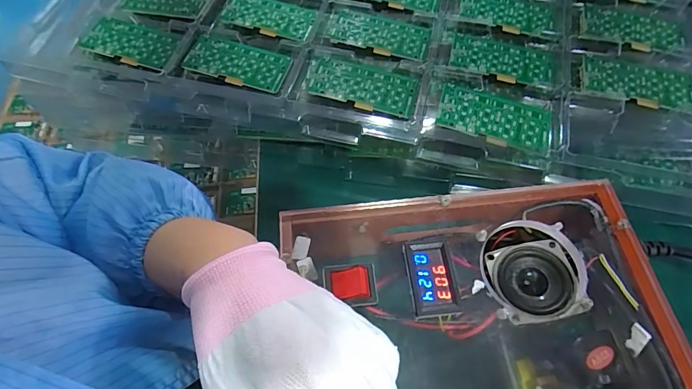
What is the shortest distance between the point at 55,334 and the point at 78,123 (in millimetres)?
303

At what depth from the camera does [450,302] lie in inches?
9.61

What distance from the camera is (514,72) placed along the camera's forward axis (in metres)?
0.362

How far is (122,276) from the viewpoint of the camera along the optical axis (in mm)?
255

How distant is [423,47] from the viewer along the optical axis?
38.9 cm

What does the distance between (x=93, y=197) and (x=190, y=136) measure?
0.168 meters

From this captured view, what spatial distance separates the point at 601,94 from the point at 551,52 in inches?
2.61

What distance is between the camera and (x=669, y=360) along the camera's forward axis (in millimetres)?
229

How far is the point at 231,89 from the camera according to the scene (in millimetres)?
358

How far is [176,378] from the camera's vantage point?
0.234m

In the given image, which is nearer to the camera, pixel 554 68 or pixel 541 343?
pixel 541 343

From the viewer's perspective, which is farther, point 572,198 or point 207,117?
point 207,117

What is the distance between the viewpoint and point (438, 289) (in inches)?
9.78

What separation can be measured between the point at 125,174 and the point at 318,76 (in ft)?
0.598

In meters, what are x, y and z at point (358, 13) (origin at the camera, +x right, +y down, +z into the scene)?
(0.013, -0.187, 0.404)

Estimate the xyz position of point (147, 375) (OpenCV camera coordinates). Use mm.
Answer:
(-110, 101, 217)

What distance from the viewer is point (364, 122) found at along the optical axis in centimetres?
34.4

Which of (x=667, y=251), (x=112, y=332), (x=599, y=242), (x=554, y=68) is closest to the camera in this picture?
(x=112, y=332)

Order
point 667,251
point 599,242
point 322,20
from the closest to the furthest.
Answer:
point 599,242 < point 667,251 < point 322,20

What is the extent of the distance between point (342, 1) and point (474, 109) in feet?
0.615

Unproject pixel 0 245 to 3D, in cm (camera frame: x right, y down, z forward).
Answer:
(-16.2, 2.4, 18.4)

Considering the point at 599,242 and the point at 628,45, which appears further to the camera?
the point at 628,45

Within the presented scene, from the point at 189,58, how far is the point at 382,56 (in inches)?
7.32
